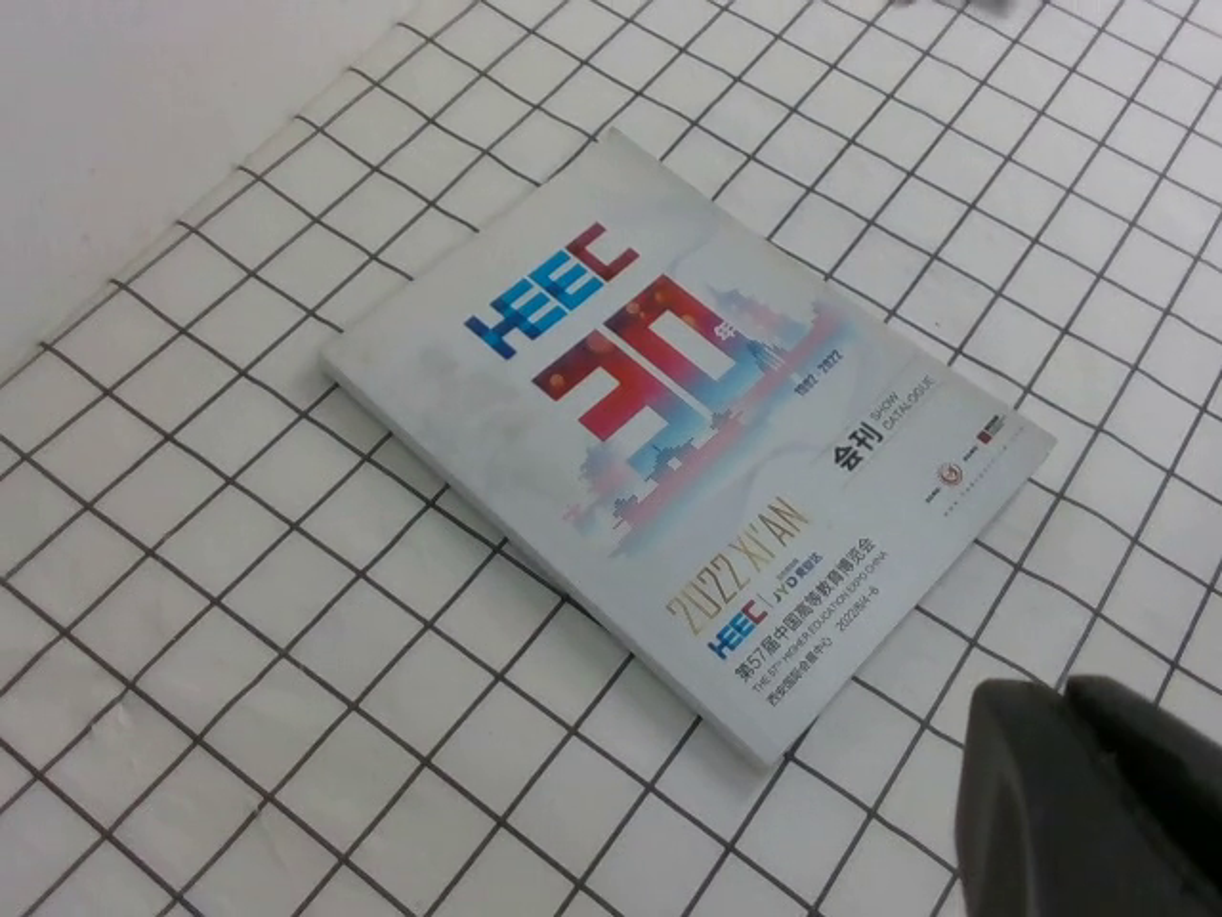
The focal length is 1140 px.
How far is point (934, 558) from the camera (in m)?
0.537
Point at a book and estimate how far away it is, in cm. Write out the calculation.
Pixel: (728, 459)
Endpoints: (490, 227), (911, 607)
Apparent size = √((911 - 490)² + (607 - 227)²) = 567 px
Real size ≈ 29.9 cm
Depth = focal length · real size / apparent size = 1140 · 29.9 / 567 = 60.1 cm
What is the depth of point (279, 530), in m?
0.537
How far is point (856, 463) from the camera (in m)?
0.562
